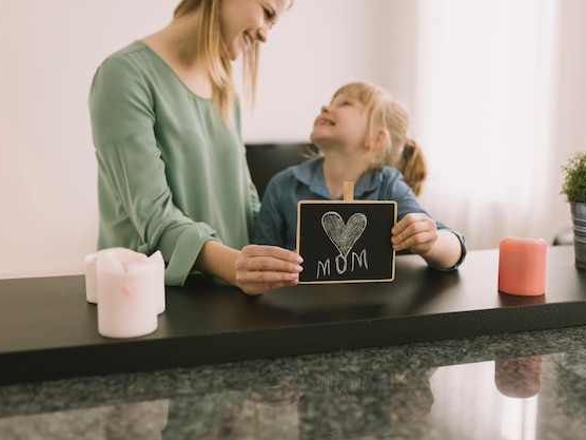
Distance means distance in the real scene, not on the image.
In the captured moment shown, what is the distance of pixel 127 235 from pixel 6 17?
1851 mm

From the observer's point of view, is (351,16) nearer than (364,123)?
No

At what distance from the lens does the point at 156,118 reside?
1.32 m

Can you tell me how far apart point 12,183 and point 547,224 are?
2.58 metres

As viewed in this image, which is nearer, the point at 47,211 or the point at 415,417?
the point at 415,417

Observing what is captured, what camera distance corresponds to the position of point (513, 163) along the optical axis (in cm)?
296

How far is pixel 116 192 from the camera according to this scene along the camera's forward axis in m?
1.33

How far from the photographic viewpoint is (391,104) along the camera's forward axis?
1813 millimetres

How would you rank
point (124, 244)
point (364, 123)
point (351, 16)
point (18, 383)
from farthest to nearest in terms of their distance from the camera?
point (351, 16), point (364, 123), point (124, 244), point (18, 383)

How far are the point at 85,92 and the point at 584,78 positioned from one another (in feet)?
7.63

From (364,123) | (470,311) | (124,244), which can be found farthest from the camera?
(364,123)

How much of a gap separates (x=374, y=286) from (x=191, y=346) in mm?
396

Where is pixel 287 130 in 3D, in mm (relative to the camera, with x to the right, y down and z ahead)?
(-31, -482, 3199)

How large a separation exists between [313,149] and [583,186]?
194 cm

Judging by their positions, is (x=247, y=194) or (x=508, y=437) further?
(x=247, y=194)

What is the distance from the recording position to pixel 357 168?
1.76m

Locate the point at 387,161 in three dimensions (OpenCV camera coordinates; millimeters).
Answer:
(291, -178, 1821)

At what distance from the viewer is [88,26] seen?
2838 mm

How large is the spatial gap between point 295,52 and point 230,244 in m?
1.90

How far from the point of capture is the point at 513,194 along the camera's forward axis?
2983 millimetres

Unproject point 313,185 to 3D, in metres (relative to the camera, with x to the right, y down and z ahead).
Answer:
(0.06, -0.10, 1.75)

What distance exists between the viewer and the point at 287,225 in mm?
1718

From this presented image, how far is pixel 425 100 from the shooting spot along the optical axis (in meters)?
3.28
